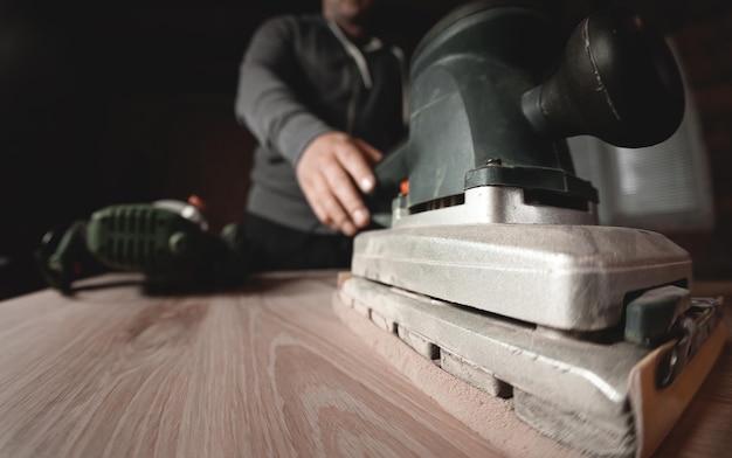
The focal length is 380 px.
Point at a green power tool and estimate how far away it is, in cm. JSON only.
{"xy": [145, 248], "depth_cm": 43.7}
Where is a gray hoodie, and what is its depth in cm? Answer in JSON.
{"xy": [312, 104], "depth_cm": 72.8}
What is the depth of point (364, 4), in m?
0.745
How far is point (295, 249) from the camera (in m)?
0.745
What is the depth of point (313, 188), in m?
0.429
